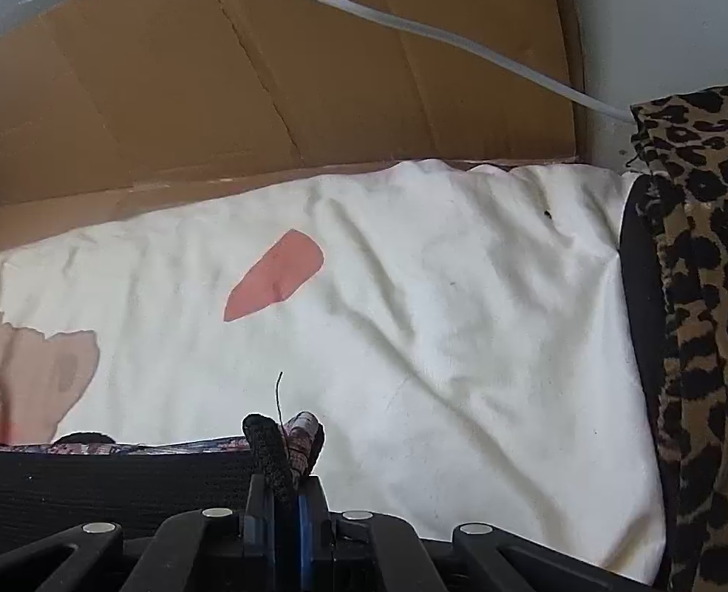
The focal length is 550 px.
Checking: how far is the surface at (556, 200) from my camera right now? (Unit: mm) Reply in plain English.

Looks like 312 mm.

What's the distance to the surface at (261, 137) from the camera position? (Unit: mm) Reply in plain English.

Roughly 437 mm from the viewpoint.

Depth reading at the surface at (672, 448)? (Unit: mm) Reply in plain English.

The depth is 168 mm.

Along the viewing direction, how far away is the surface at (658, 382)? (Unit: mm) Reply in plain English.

Close to 194 mm.

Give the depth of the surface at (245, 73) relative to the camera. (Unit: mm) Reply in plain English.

Approximately 393 mm.

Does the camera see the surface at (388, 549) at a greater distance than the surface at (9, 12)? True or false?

false

